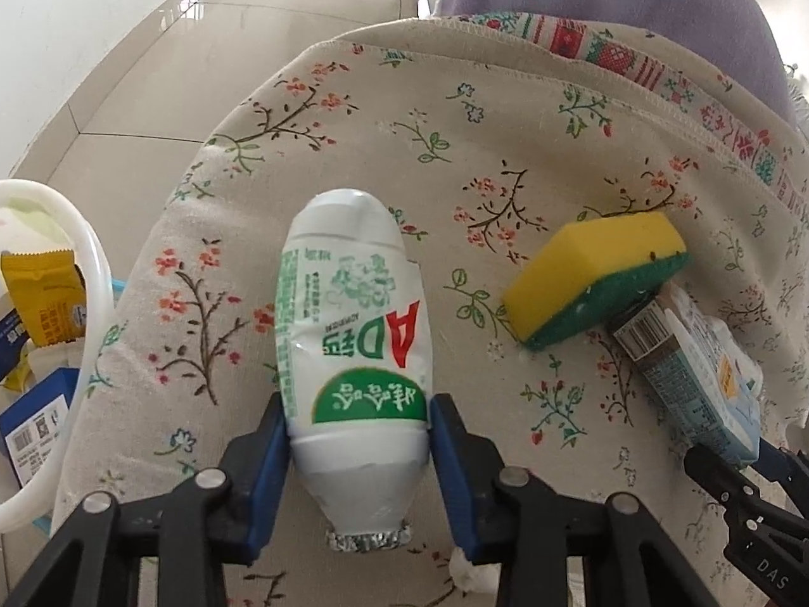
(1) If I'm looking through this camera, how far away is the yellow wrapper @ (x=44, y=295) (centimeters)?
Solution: The yellow wrapper @ (x=44, y=295) sits about 19.0 cm away.
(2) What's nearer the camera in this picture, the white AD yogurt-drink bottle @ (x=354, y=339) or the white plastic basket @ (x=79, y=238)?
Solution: The white AD yogurt-drink bottle is closest.
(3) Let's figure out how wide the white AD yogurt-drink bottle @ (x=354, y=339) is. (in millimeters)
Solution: Maybe 47 mm.
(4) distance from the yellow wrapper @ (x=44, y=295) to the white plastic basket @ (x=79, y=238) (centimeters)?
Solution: About 8.3 cm.
